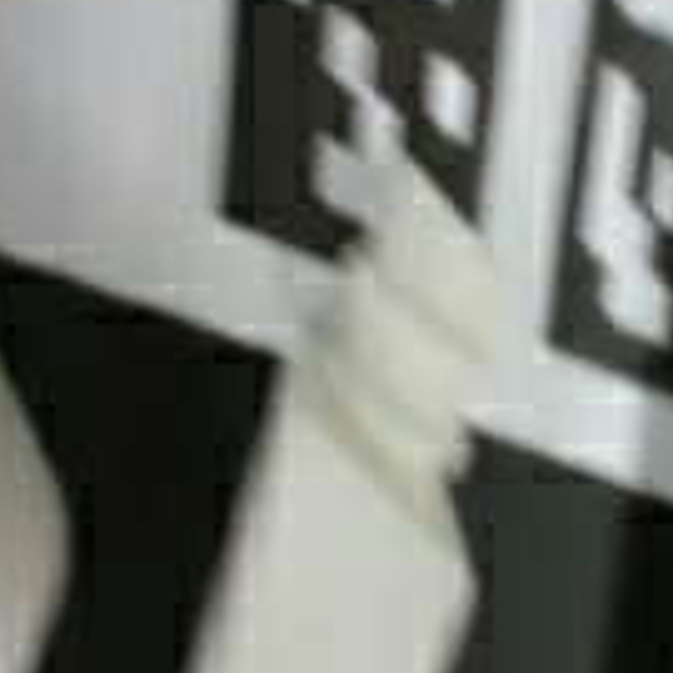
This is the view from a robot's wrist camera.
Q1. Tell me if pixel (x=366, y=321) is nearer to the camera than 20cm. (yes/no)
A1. yes

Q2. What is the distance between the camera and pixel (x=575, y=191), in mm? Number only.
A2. 144

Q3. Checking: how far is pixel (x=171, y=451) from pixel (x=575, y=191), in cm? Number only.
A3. 8.0

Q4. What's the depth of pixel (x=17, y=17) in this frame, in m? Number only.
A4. 0.140

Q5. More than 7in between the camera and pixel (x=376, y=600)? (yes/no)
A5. no

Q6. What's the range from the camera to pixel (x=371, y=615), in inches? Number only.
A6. 4.8

